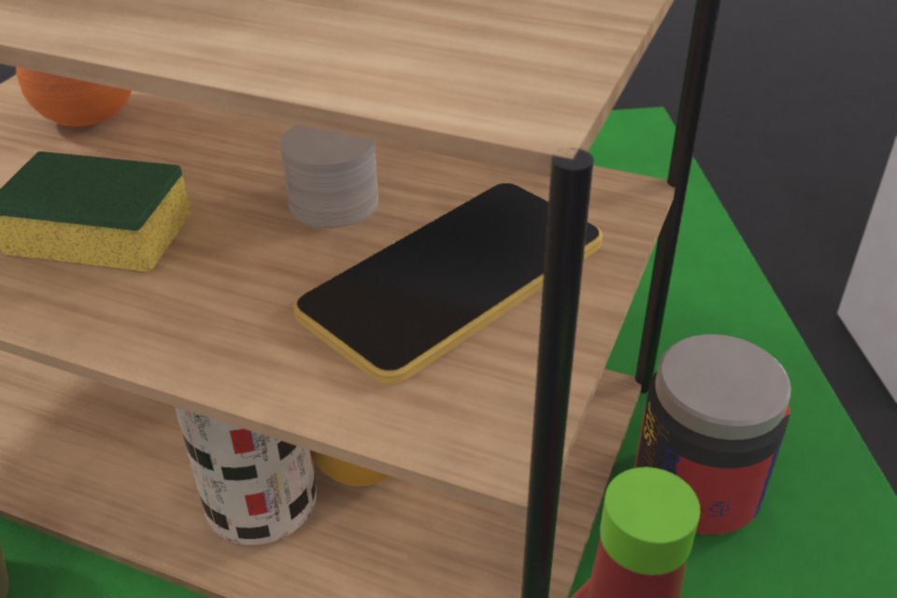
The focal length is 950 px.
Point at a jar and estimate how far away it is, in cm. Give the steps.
Pixel: (717, 425)
Opposite edges: (645, 412), (777, 455)
Size in the image = √((777 - 645)² + (455 - 412)²) = 139 px
Real size ≈ 7.5 cm
Distance from the camera = focal length · real size / size in the image = 950 · 7.5 / 139 = 51.3 cm
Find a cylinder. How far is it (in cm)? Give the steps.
Pixel: (329, 177)
Opposite edges: (285, 178), (375, 172)
Size in the image = √((375 - 285)² + (178 - 172)²) = 90 px
Real size ≈ 4.9 cm
Distance from the camera = focal length · real size / size in the image = 950 · 4.9 / 90 = 51.7 cm
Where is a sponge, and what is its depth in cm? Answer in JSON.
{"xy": [92, 210], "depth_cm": 48.2}
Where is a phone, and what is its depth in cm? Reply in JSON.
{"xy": [434, 284], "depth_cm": 47.4}
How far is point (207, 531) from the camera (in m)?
0.567
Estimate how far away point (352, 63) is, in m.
0.320
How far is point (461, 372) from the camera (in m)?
0.437
